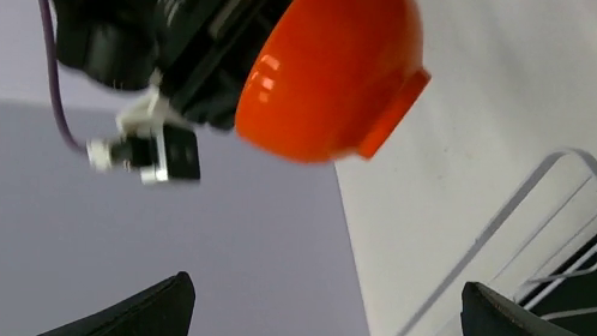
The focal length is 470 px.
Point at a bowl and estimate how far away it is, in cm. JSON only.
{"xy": [337, 77], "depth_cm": 18.9}
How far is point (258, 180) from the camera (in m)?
0.876
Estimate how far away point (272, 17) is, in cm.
27.2
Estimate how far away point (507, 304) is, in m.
0.120
